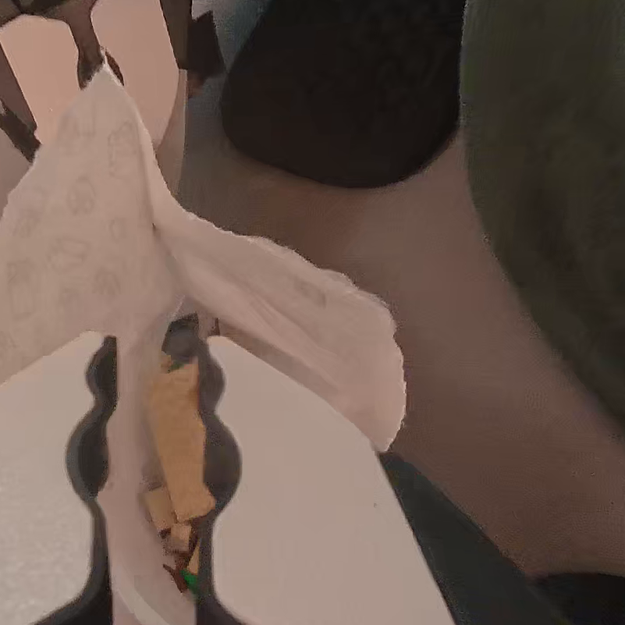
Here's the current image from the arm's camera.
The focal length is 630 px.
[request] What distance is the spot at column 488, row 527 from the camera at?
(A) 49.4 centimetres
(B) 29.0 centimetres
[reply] B
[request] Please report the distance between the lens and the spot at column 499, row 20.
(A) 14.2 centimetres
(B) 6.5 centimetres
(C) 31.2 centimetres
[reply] C
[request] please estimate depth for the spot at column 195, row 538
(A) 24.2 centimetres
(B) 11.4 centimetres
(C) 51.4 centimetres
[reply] A
